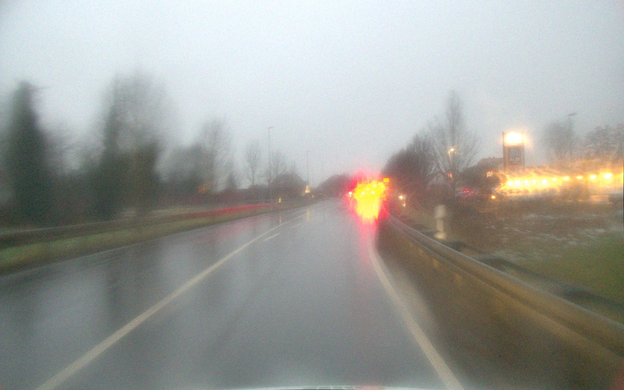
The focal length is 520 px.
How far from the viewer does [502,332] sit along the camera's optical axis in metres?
6.02

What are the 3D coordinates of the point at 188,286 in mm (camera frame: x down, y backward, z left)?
(1477, -8564, 2095)

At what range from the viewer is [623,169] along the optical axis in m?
40.0

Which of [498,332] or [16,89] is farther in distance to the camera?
[16,89]

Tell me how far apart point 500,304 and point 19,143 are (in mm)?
57285

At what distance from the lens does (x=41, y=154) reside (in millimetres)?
54206

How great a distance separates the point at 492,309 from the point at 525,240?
45.3 feet

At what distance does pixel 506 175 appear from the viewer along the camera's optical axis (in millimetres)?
74314

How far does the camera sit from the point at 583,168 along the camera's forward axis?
153 ft

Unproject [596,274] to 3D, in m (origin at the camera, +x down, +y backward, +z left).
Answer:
(1.62, -10.87, -5.78)

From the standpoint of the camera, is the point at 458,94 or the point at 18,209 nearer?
the point at 458,94

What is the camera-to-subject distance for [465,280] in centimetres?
896

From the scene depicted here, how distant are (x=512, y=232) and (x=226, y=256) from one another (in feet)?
49.5

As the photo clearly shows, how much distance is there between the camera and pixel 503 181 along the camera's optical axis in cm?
7406

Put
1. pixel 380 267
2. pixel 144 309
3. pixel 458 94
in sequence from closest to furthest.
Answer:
pixel 144 309 < pixel 380 267 < pixel 458 94

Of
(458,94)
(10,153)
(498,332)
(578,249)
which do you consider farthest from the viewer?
(10,153)

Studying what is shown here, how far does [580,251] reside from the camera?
16.7 metres

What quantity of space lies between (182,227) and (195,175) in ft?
55.1

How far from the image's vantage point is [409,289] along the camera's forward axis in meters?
8.42

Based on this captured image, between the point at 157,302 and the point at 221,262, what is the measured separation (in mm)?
4211

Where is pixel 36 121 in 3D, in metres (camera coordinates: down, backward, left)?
(-6.89, -53.71, 28.67)

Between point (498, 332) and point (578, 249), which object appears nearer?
point (498, 332)

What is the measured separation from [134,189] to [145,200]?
2.50ft
